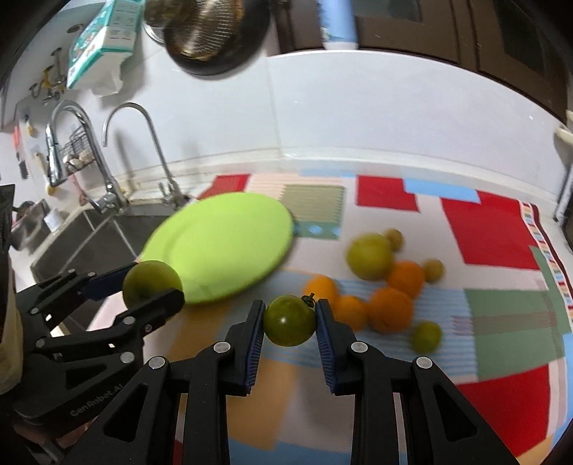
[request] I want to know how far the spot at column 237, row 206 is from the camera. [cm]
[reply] approx. 34.7 centimeters
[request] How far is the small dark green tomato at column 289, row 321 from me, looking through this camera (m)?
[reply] approx. 0.100 meters
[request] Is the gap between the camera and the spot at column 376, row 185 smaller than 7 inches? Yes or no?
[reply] no
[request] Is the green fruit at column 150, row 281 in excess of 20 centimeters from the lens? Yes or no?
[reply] no
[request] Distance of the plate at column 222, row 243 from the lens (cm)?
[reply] approx. 29.3 centimeters
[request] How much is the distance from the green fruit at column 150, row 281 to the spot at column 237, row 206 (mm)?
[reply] approx. 231 millimeters
